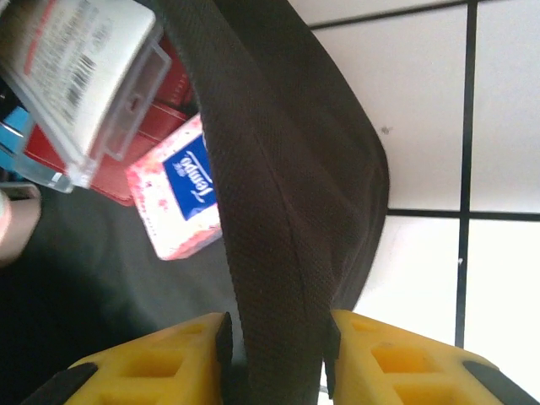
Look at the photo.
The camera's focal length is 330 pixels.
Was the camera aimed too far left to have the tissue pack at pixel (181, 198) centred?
no
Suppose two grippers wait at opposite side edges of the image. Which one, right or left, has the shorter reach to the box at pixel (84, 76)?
left
